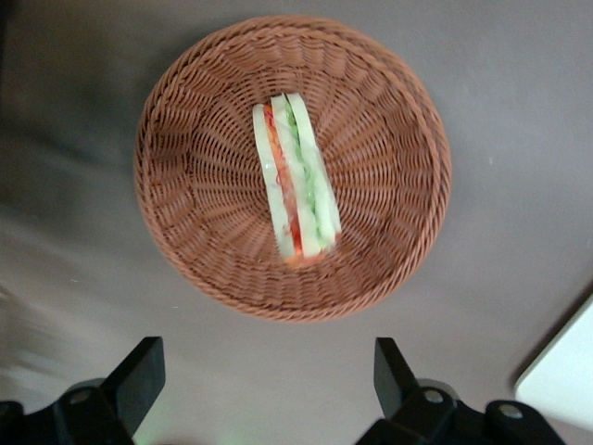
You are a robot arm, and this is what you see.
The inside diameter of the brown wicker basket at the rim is 273mm.
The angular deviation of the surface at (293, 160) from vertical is 45°.
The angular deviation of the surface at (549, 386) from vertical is 87°.
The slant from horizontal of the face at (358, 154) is 9°.
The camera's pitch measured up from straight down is 25°.
